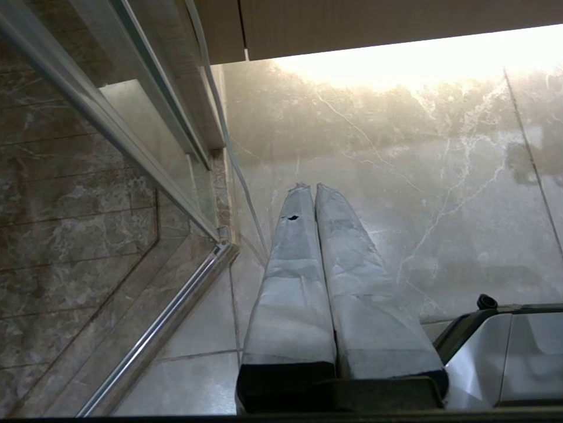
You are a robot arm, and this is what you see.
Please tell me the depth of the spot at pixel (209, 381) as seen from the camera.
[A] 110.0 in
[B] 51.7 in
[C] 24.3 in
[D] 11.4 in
[C]

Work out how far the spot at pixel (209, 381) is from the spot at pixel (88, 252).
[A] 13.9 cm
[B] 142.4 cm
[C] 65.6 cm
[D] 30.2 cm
[D]

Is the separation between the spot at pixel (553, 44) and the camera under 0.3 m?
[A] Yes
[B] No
[B]

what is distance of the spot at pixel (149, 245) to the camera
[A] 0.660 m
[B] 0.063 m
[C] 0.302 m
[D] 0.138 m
[A]

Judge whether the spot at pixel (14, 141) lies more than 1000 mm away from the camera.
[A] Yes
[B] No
[B]

